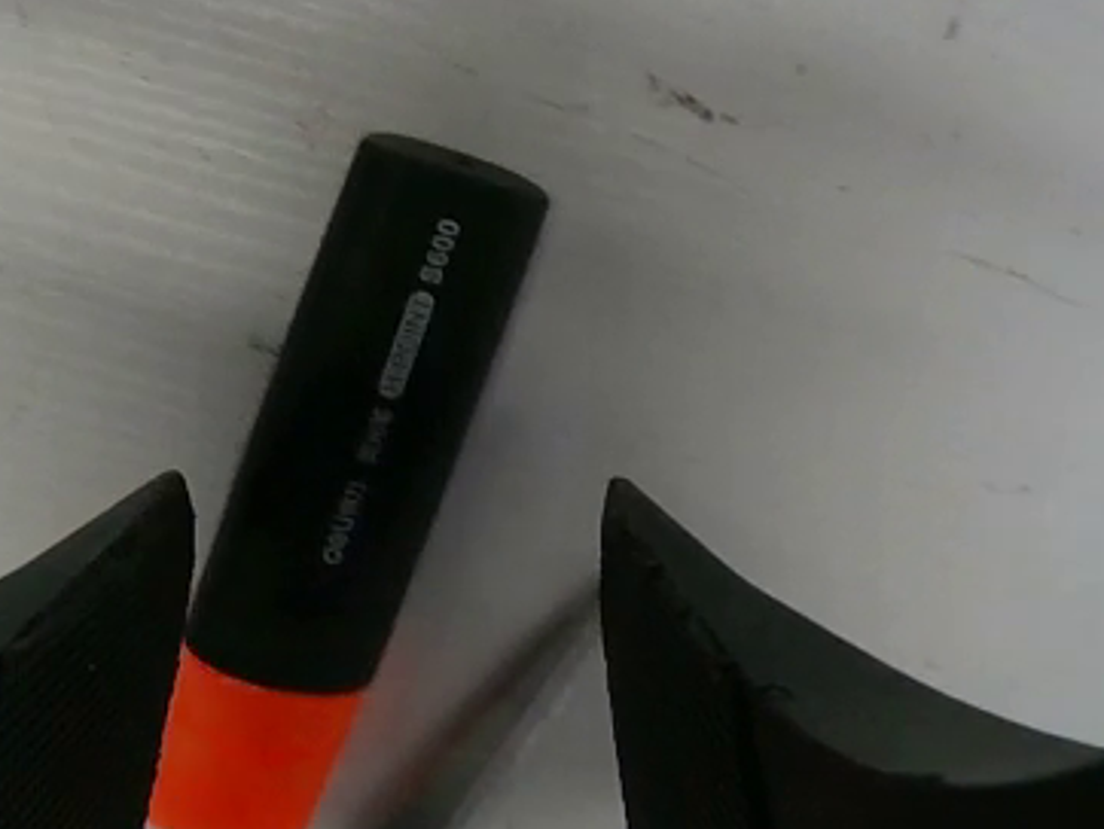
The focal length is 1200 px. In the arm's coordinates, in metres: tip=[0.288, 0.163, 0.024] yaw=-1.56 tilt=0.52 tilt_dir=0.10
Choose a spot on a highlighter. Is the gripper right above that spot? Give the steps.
Highlighter: pixel (367, 449)
Going straight down, the gripper lands at: (392, 507)
Offset right in the image ≈ -0.002 m
Offset up in the image ≈ 0.009 m
Image right, in the arm's axes = (cos(yaw), sin(yaw)) = (cos(-1.56), sin(-1.56)) = (0.011, -1.000)
Image up, in the arm's axes = (-sin(yaw), cos(yaw)) = (1.000, 0.011)
Move = offset right · image right + offset up · image up = -0.002 · (0.011, -1.000) + 0.009 · (1.000, 0.011) = (0.009, 0.002) m
New position = tip + move = (0.288, 0.163) + (0.009, 0.002) = (0.297, 0.165) m
Distance to move = √(0.009² + 0.002²) = 0.009 m
Lined up (within 0.02 m)? 0.009 < 0.02, so yes
